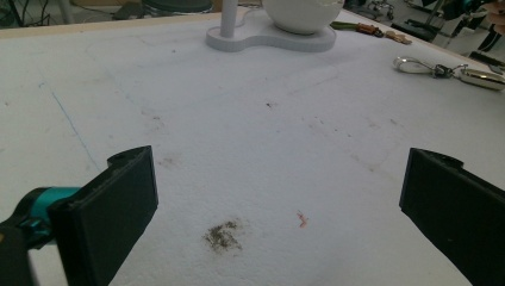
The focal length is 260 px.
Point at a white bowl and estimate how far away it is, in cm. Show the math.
Position in the image: (300, 16)
Opposite edges: (270, 17), (335, 17)
Apparent size = 335 - 270 = 65 px
Physical size ≈ 10.0 cm
Depth = focal length * physical size / apparent size = 260 * 10.0 / 65 = 40.0 cm
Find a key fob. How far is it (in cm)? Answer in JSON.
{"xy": [490, 80], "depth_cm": 42.1}
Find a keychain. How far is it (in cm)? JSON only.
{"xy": [409, 64], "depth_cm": 44.4}
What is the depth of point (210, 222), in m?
0.167
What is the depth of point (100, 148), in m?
0.197
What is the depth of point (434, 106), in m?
0.344
